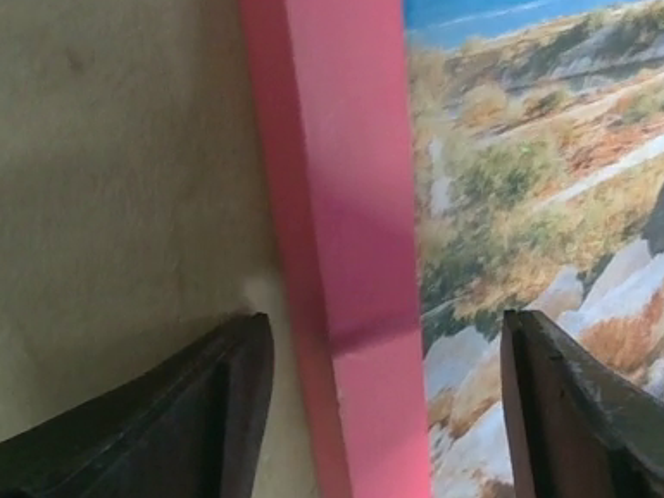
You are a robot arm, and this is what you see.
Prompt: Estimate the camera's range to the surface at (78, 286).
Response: I'd estimate 13 centimeters.

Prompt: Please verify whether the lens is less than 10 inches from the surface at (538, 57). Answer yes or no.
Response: Yes.

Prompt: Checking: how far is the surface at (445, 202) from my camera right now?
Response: Estimated at 16 centimeters.

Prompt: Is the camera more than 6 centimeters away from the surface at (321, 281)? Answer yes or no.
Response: Yes.

